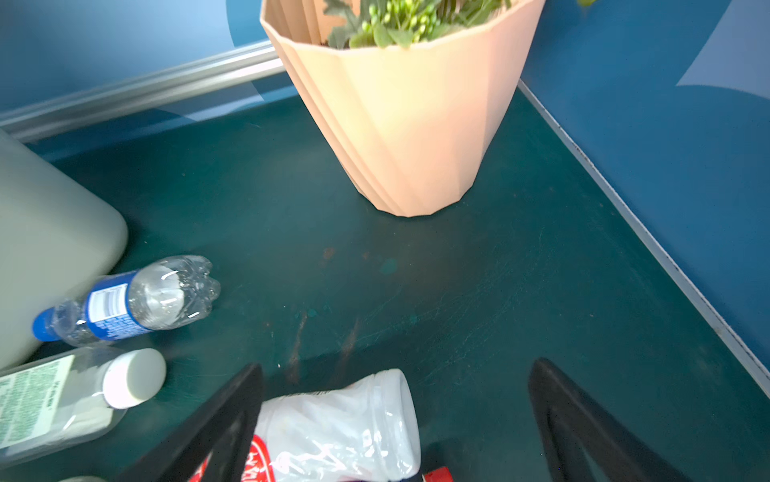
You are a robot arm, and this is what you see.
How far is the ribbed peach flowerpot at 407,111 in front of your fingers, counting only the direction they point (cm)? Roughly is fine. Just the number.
12

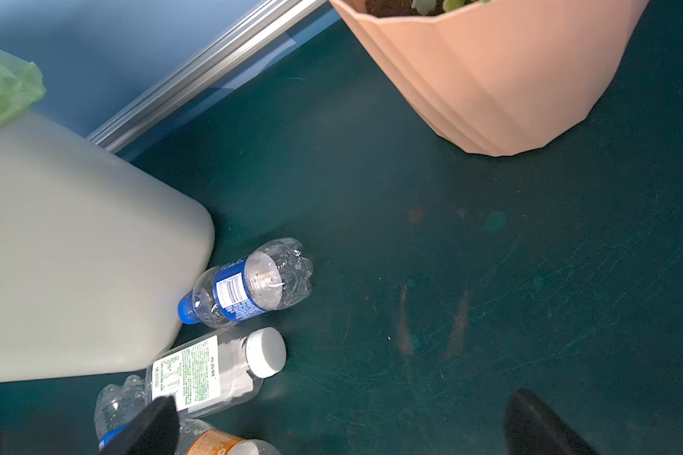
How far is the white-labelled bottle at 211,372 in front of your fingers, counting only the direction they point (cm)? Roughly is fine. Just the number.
18

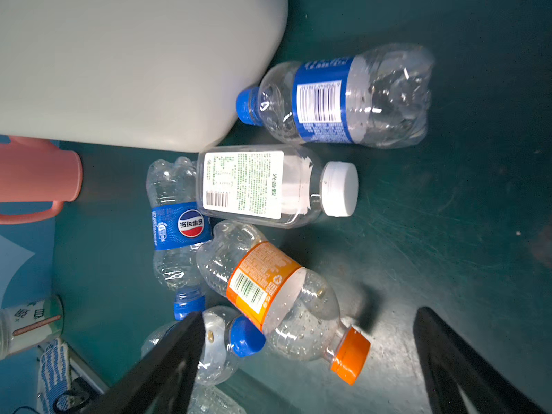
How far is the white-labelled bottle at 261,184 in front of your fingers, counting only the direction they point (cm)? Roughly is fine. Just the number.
12

